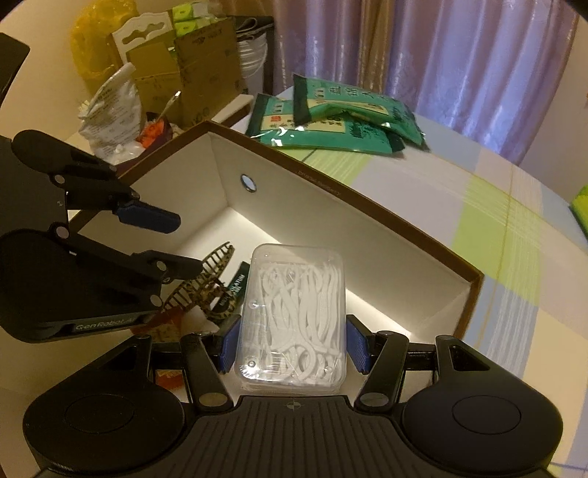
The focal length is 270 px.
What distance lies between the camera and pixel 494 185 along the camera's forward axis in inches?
12.89

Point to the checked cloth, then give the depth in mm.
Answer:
[489,206], 303 mm

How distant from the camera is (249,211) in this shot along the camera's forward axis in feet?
0.905

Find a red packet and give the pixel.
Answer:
(169, 377)

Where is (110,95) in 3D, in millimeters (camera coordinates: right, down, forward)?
(-600, -522, 651)

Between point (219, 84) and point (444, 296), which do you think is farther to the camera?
point (219, 84)

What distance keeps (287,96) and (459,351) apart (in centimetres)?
45.7

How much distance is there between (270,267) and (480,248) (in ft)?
0.879

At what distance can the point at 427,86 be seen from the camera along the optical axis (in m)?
1.029

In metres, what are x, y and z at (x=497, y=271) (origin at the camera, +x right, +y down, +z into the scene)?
(0.238, 0.022, 0.251)

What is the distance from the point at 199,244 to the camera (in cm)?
27.7

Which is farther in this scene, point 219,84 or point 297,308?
point 219,84

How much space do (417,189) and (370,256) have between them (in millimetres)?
179

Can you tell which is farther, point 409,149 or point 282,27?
point 282,27

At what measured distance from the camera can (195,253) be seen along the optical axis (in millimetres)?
271

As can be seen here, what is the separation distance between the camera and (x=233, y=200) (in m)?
0.280

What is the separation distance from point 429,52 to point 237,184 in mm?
1258

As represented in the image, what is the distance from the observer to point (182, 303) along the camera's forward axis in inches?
9.07

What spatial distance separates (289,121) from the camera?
358 mm
